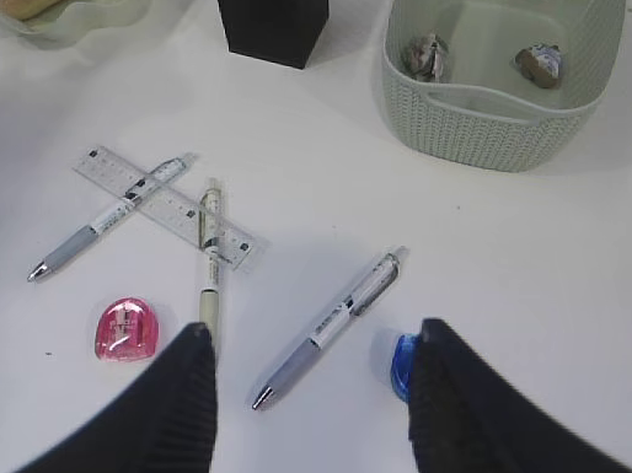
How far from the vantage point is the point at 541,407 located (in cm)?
38.2

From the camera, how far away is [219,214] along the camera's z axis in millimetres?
452

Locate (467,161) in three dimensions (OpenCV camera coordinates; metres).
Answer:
(0.116, -0.057, 0.459)

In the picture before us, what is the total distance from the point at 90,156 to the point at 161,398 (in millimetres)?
438

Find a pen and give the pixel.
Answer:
(331, 327)

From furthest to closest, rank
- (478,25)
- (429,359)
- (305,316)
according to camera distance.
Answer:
(478,25) → (305,316) → (429,359)

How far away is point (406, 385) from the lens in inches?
14.68

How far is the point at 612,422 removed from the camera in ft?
1.23

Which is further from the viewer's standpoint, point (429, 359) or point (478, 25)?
point (478, 25)

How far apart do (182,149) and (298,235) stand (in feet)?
0.41

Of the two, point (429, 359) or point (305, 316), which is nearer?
point (429, 359)

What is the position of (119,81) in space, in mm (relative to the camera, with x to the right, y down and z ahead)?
(-172, -136, 524)

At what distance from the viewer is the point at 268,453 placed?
377 mm

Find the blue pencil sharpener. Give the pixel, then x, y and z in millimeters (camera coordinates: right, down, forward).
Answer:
(401, 361), at (53, 78, 381)

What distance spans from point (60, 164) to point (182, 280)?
15.1cm

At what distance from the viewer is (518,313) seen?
41.0 cm

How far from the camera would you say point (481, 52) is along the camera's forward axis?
51.5 centimetres

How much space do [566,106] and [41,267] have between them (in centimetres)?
41.4

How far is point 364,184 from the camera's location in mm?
463
